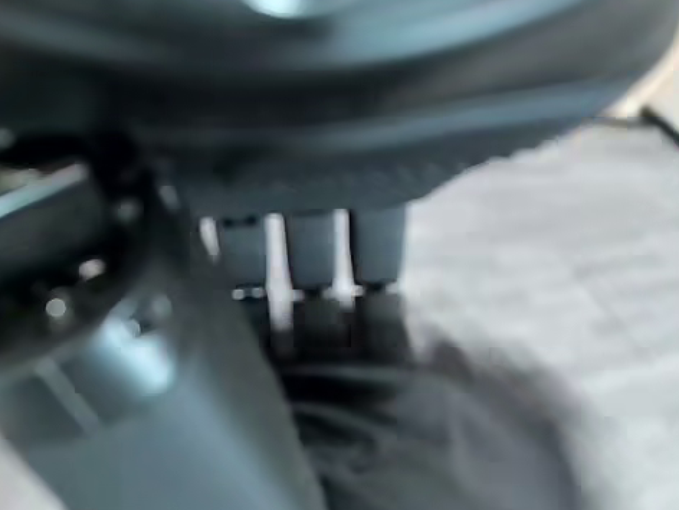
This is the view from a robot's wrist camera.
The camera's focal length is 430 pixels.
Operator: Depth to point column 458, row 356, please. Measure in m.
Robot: 0.161 m
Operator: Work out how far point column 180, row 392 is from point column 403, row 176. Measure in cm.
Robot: 5.0 cm
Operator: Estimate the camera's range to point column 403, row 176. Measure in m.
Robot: 0.077 m
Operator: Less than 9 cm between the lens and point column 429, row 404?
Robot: no
